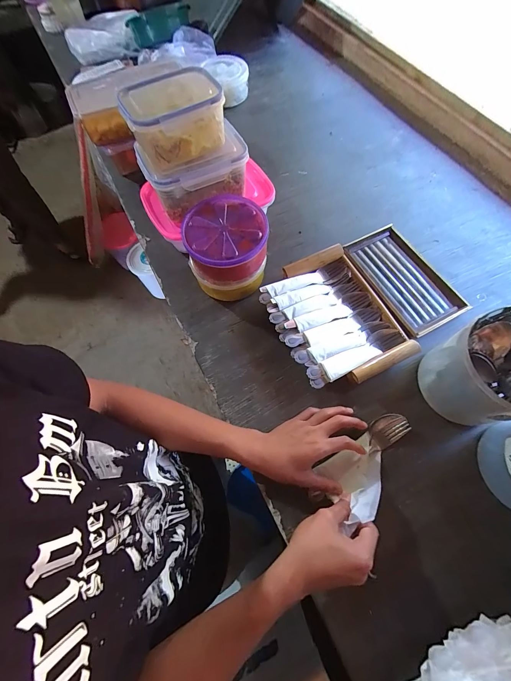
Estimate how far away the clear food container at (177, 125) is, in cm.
44.9
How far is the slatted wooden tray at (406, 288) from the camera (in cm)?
55.2
